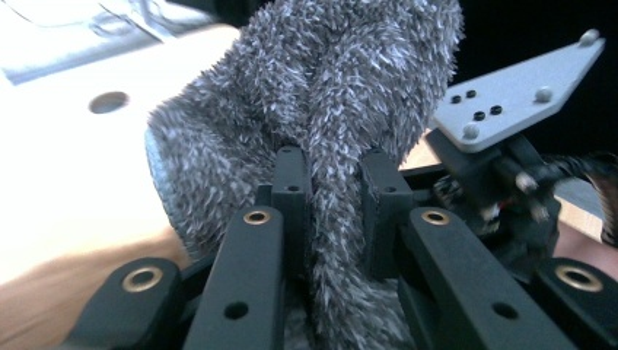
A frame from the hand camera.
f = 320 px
Question: Where in the image can you see the counter?
Answer: (66, 190)

Question: Give a pixel on a grey fuzzy cloth, and its distance along the optical axis in centimetres.
Answer: (321, 88), 11.0 cm

